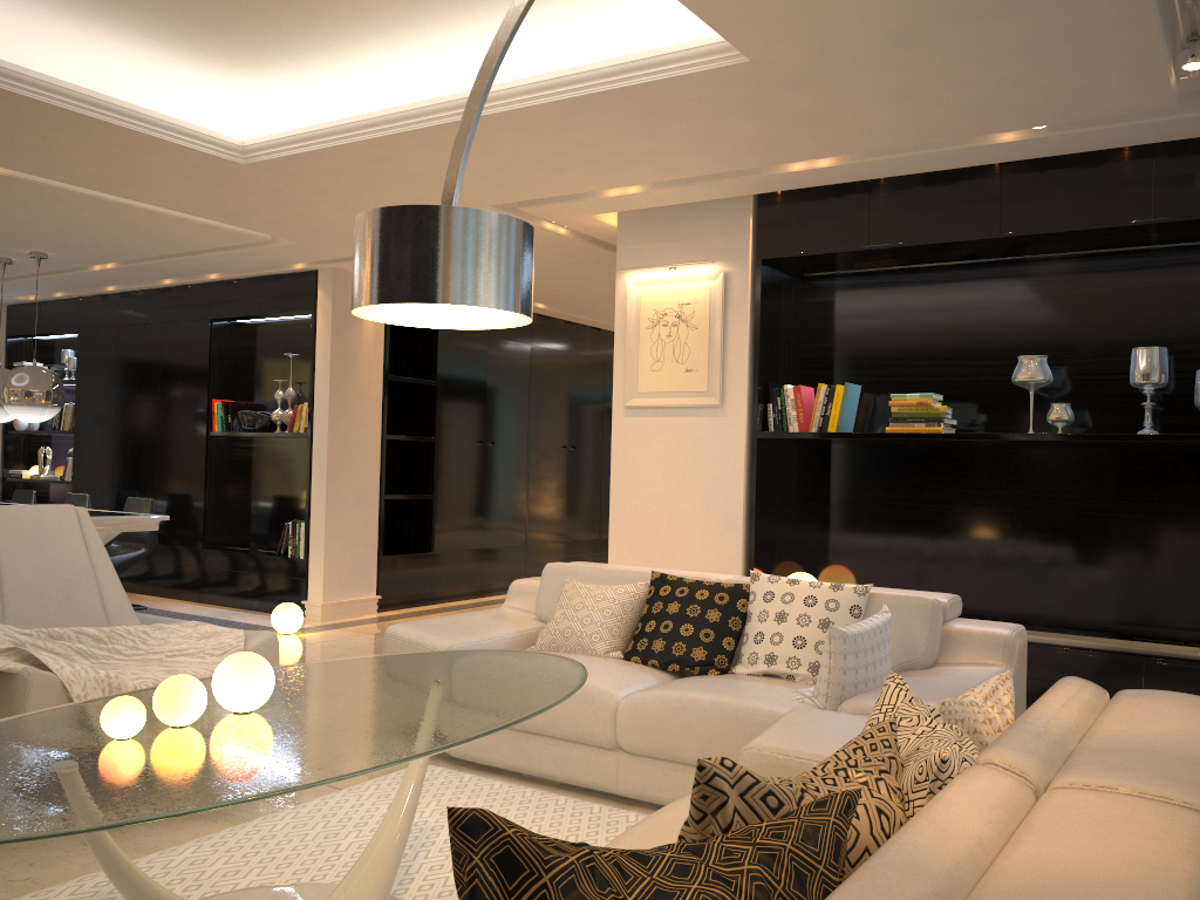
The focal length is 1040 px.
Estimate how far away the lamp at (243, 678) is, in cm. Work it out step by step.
Edge pixels: (211, 682), (275, 682)
True size ≈ 15.3 cm
Size in the image = 275 - 211 = 64 px
Distance from the camera = focal length · true size / size in the image = 1040 · 15.3 / 64 = 248.6 cm
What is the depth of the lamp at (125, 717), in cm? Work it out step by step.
Edge pixels: (99, 718), (146, 718)
True size ≈ 10.1 cm
Size in the image = 146 - 99 = 47 px
Distance from the camera = focal length · true size / size in the image = 1040 · 10.1 / 47 = 223.5 cm
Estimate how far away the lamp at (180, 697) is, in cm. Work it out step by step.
Edge pixels: (151, 700), (207, 700)
True size ≈ 12.7 cm
Size in the image = 207 - 151 = 56 px
Distance from the camera = focal length · true size / size in the image = 1040 · 12.7 / 56 = 235.9 cm
